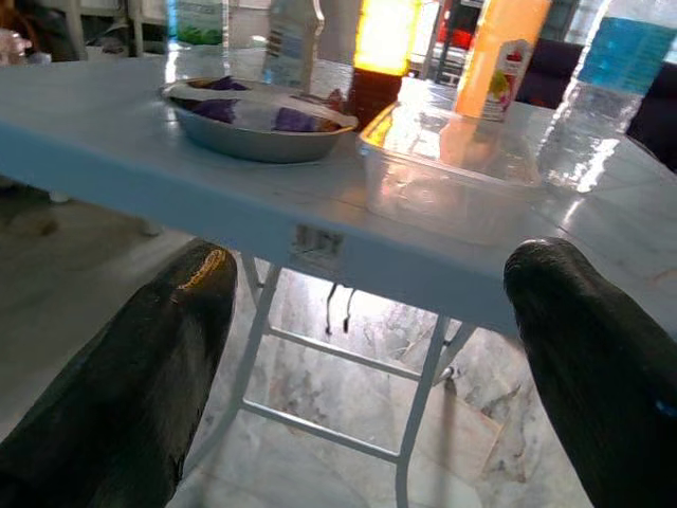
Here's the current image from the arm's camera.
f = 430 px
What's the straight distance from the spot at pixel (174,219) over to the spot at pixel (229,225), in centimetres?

4.2

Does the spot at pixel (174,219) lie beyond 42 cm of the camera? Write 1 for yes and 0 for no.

0

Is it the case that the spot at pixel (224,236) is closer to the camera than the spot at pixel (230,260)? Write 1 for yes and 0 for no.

0

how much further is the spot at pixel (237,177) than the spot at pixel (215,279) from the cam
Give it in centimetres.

21.6

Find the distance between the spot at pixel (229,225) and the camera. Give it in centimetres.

28.6

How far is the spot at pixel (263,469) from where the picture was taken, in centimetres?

88.3

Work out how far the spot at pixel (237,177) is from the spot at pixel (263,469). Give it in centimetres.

77.6

